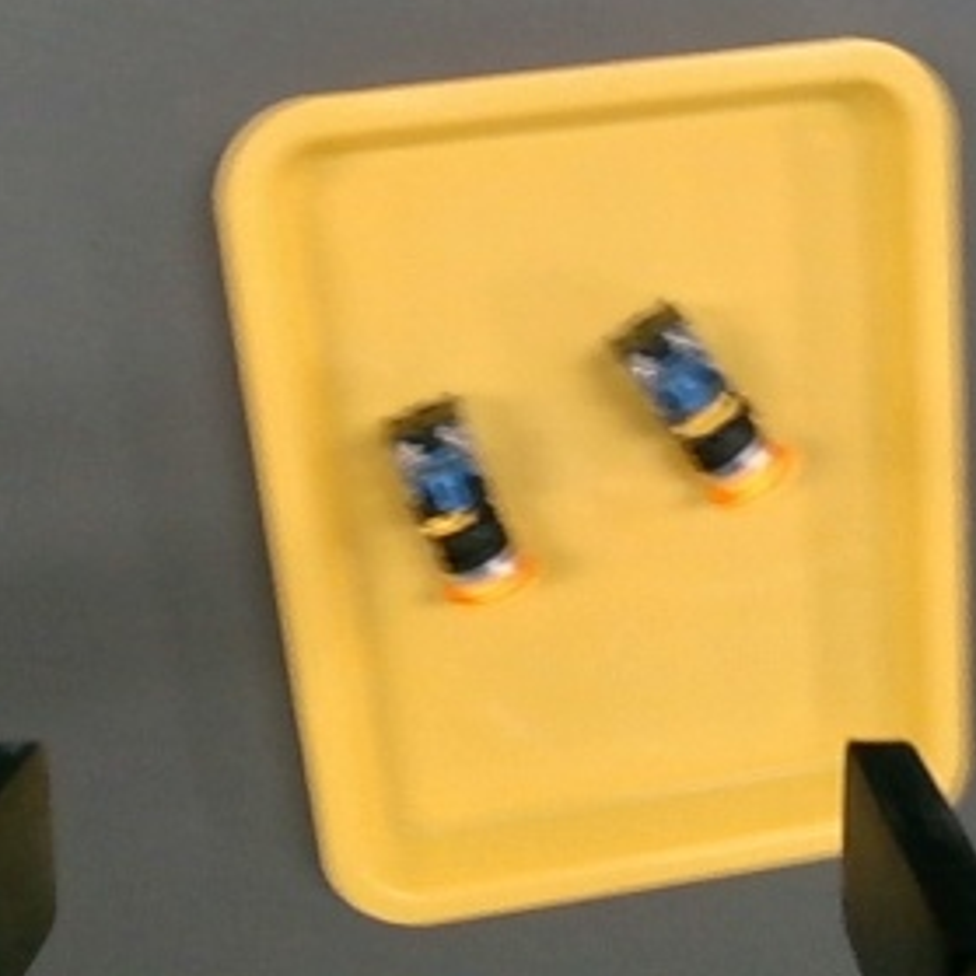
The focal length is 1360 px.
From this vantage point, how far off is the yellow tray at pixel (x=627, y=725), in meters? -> About 0.570 meters
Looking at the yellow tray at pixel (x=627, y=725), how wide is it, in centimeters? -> About 26.7 centimeters
